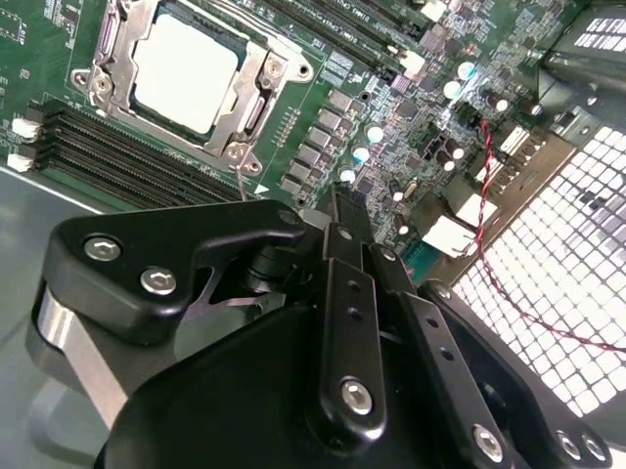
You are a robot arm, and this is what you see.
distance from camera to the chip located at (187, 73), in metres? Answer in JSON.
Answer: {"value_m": 0.178}
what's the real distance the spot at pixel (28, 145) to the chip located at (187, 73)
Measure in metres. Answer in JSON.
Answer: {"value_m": 0.088}
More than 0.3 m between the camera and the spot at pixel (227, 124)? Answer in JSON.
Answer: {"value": false}
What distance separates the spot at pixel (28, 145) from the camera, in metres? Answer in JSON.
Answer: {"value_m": 0.189}
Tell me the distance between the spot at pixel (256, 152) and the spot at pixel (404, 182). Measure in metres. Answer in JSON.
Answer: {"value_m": 0.081}
